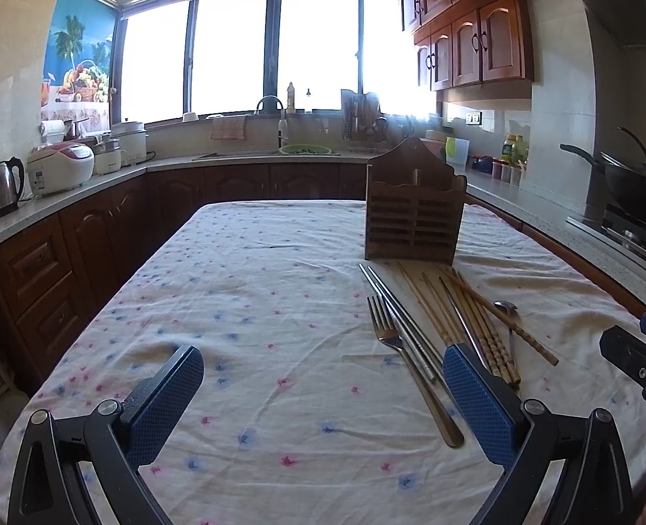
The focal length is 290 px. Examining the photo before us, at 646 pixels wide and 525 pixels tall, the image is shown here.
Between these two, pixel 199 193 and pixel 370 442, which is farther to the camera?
pixel 199 193

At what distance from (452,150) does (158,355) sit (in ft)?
5.003

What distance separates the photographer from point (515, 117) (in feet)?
3.794

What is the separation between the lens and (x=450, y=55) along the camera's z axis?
1.286m

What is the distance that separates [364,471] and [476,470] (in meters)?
0.078

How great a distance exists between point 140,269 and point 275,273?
0.216 meters

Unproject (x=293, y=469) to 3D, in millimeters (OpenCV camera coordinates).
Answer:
(-18, 131, 150)

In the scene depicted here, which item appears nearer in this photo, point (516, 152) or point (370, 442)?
point (370, 442)

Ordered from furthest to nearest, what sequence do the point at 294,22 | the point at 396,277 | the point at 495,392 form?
1. the point at 294,22
2. the point at 396,277
3. the point at 495,392

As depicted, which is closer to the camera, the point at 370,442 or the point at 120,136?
the point at 370,442

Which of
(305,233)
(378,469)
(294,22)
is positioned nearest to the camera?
(378,469)

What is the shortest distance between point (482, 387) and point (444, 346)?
20.4cm

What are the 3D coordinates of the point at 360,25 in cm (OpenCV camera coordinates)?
(30.6, -193.5, 179.1)

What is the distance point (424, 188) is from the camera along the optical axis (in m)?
0.389

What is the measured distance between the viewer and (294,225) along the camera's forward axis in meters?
0.576

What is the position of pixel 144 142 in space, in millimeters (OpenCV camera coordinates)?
(-1200, -806, 1573)

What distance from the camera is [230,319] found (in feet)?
0.963

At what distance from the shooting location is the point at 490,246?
51.0 centimetres

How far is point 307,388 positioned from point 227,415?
0.067m

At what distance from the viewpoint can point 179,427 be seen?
6.62 inches

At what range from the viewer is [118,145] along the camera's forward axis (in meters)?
1.268

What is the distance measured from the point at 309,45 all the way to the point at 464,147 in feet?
4.886

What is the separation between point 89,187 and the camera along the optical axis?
893mm
